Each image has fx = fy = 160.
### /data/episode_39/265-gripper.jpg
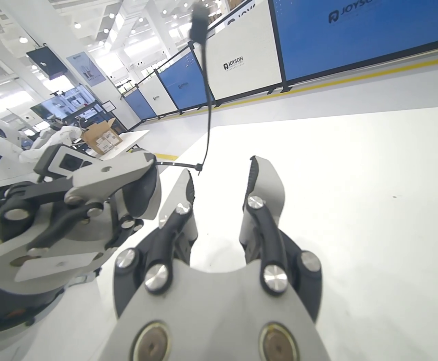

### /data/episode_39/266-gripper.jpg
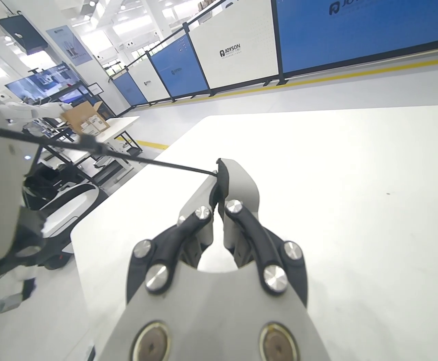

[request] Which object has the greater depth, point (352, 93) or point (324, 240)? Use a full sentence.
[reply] When point (352, 93) and point (324, 240) are compared by camera distance, the farther is point (352, 93).
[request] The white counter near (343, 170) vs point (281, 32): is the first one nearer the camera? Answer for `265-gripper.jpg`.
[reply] Yes
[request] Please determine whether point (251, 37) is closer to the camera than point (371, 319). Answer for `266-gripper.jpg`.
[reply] No
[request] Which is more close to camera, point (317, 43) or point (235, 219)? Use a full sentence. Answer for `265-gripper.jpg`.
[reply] Between point (235, 219) and point (317, 43), the nearer to the camera turns out to be point (235, 219).
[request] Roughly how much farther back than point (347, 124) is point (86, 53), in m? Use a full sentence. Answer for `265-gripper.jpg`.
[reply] Seen from the camera, point (86, 53) lies further off than point (347, 124) by about 3.24 m.
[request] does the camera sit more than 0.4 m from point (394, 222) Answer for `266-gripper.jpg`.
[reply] No
